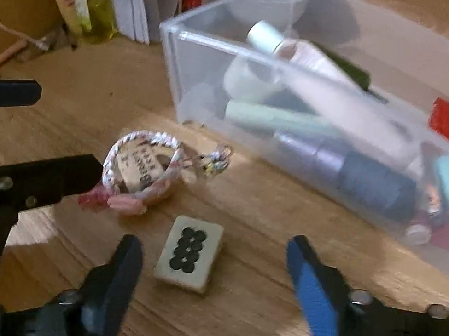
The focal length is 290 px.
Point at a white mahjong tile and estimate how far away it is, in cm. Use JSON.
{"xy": [189, 255], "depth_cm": 12.5}
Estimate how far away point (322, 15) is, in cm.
22.3
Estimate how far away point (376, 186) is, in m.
0.12
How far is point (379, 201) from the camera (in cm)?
13.0
